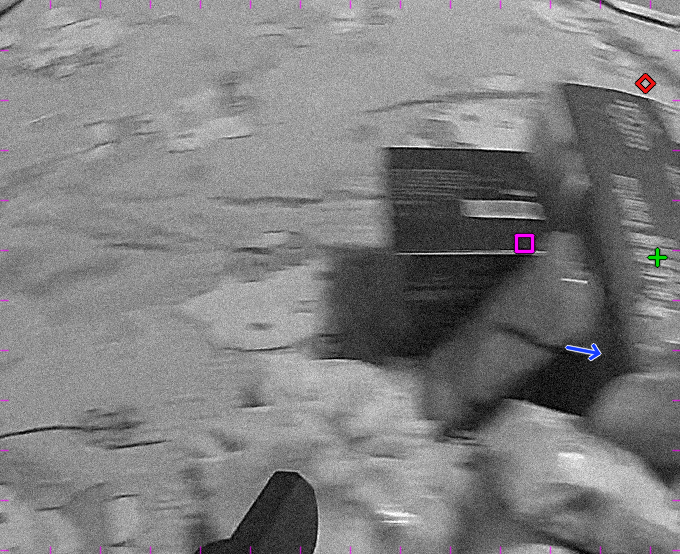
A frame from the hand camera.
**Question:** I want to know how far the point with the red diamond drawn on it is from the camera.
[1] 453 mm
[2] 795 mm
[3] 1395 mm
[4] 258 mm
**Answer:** 1

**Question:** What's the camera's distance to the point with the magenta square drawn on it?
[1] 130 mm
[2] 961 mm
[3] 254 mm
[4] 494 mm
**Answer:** 3

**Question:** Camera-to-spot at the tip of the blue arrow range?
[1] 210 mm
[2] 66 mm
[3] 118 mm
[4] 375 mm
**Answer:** 1

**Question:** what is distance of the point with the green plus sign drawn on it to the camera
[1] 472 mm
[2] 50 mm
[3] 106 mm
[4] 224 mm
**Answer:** 4

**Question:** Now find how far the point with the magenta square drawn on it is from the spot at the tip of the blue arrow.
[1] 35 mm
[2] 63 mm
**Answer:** 2

